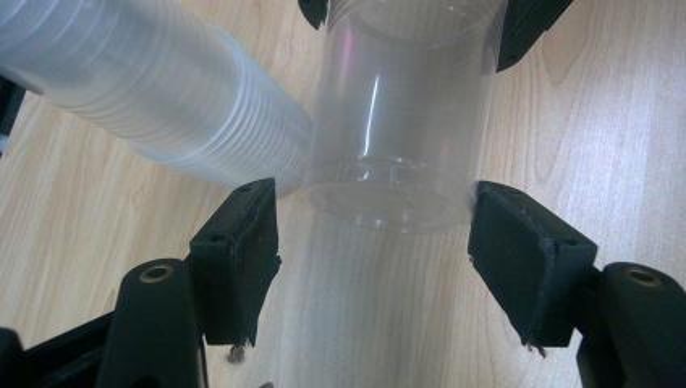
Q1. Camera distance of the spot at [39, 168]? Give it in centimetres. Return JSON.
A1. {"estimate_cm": 32.6}

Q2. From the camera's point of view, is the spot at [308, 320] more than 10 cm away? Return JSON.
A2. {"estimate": true}

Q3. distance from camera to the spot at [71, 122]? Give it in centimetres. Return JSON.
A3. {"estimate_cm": 32.6}

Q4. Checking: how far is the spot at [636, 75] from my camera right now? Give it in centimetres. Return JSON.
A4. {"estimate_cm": 18.8}

